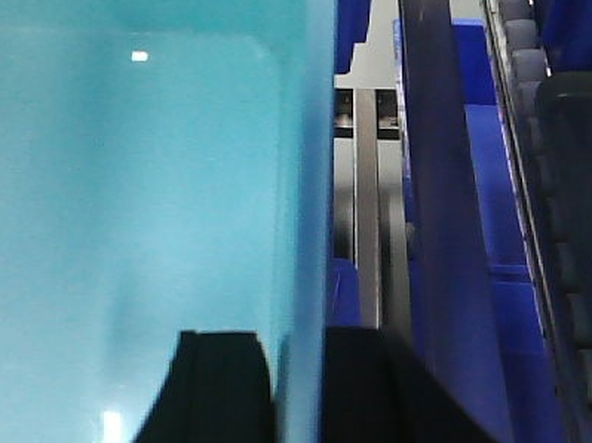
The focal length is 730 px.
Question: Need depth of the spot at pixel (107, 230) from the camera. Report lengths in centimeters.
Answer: 20.6 cm.

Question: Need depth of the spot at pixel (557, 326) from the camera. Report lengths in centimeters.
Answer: 42.4 cm.

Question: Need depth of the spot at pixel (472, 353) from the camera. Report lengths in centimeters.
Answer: 38.4 cm.

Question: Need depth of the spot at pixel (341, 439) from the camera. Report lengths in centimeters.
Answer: 8.7 cm.

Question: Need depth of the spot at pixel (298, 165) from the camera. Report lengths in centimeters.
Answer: 11.2 cm.

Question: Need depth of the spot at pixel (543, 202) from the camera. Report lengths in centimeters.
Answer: 47.2 cm.

